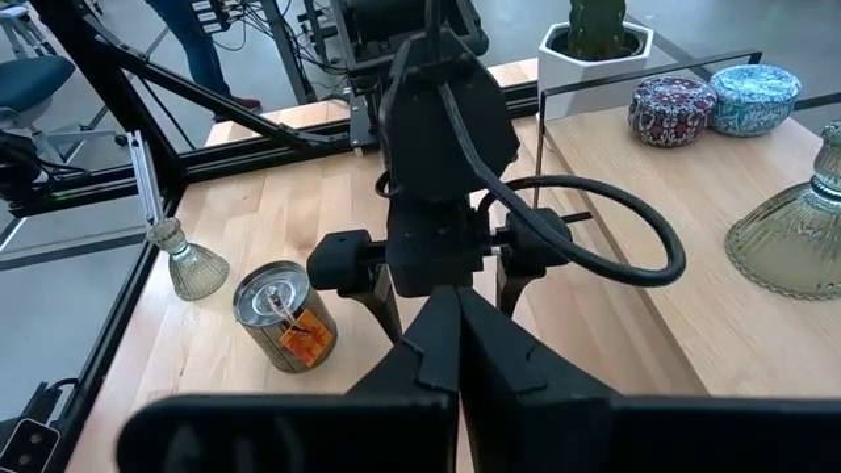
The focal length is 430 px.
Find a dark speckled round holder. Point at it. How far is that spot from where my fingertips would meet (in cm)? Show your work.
Where the fingertips would meet: at (457, 307), depth ≈ 10.9 cm
Dark speckled round holder: at (673, 108), depth ≈ 33.7 cm
Forward = object depth - fingertip depth = 33.7 - 10.9 = 22.8 cm
Right of the fingertips ≈ 19.5 cm
Down from the fingertips ≈ -12.0 cm
Total distance = √(forward² + right² + down²) = √(22.8² + 19.5² + (-12.0)²) = 32.3 cm
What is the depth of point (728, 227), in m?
0.295
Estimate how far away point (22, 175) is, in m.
0.670
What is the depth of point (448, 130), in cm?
19.9
